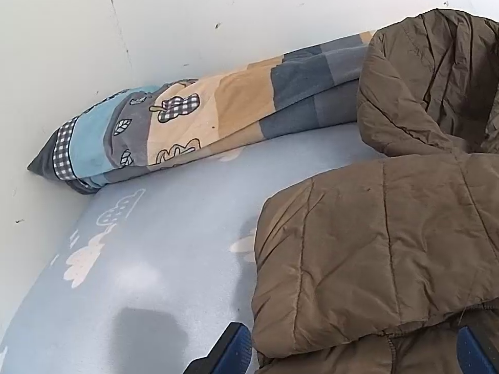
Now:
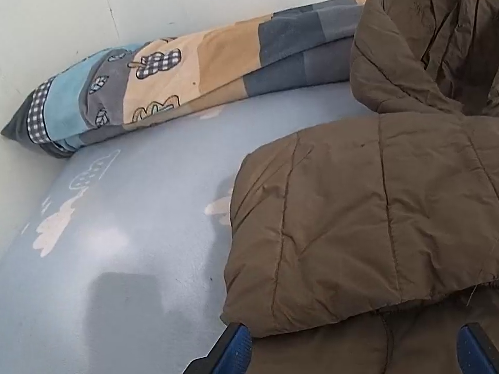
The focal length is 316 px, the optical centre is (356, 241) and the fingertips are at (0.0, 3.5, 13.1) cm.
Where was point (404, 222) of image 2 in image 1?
[404, 256]
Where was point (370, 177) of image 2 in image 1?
[375, 218]
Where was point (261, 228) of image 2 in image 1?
[283, 265]
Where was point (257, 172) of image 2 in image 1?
[277, 214]
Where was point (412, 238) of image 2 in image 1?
[410, 270]
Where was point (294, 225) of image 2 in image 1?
[311, 262]
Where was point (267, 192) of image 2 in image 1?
[287, 233]
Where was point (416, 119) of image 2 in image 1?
[416, 161]
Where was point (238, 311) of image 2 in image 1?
[265, 337]
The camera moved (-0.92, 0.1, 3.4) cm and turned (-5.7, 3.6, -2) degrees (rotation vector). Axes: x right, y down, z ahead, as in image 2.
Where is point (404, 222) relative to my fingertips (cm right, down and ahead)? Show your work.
In image 1: (404, 256)
Lens distortion: small
Without the rotation = (404, 256) rotated by (5.7, -3.6, 2) degrees = (384, 226)
Shift in x = 384 - 404 = -20 px
Pixels from centre = 384 - 356 = 28 px
Depth = (focal length × move right - pixels from centre × move ahead) / shift = (316 × (-0.92) - 28 × 3.4) / (-20) = (-290.72 - 95.2) / (-20) = -385.92 / (-20) = 19.3 cm
Right of the camera = (x - centre x) × depth / focal length = (404 - 356) × 19.3 / 316 = 2.9 cm
Down from the camera = (y - centre y) × depth / focal length = (222 - 241) × 19.3 / 316 = -1.2 cm
From the fingertips = (right, down, depth) - fingertips = (2.9, -1.2, 19.3) - (0.0, 3.5, 13.1) = (2.9, -4.7, 6.2) cm
Between the fingers? no
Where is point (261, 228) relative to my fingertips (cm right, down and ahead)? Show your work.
In image 1: (283, 265)
Lens distortion: small
Without the rotation = (283, 265) rotated by (5.7, -3.6, 2) degrees = (262, 231)
Shift in y = 231 - 228 = 3 px, too small to triangulate
Depth by eye ≈ 21.2 cm
Right of the camera = (x - centre x) × depth / focal length = (261 - 356) × 21.2 / 316 = -6.4 cm
Down from the camera = (y - centre y) × depth / focal length = (228 - 241) × 21.2 / 316 = -0.9 cm
From the fingertips = (right, down, depth) - fingertips = (-6.4, -0.9, 21.2) - (0.0, 3.5, 13.1) = (-6.4, -4.4, 8.1) cm
Between the fingers? no
